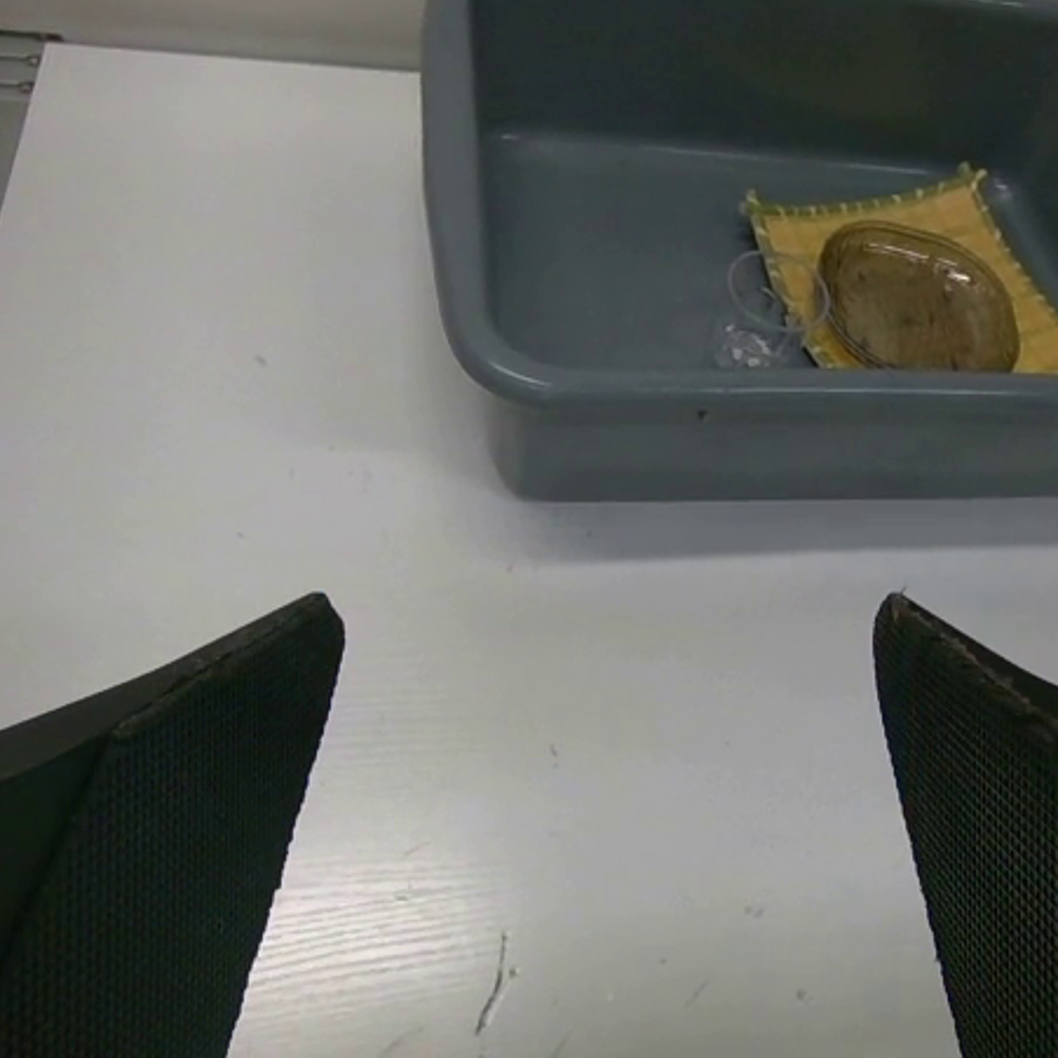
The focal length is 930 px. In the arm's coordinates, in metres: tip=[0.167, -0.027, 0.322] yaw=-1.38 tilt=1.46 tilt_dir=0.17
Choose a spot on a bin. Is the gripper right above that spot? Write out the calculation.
Bin: at (873, 439)
Going straight down, the gripper lands at: (473, 914)
Gap right in the picture ≈ 0.180 m
Gap up in the picture ≈ 0.228 m
Picture right, in the arm's axes = (cos(yaw), sin(yaw)) = (cos(-1.38), sin(-1.38)) = (0.190, -0.982)
Picture up, in the arm's axes = (-sin(yaw), cos(yaw)) = (0.982, 0.190)
Move = gap right × picture right + gap up × picture up = 0.180 × (0.190, -0.982) + 0.228 × (0.982, 0.190) = (0.258, -0.133) m
New position = tip + move = (0.167, -0.027) + (0.258, -0.133) = (0.425, -0.160) m
Length of the move = √(0.258² + (-0.133)²) = 0.290 m
Lined up (within 0.02 m)? 0.290 ≥ 0.02, so no
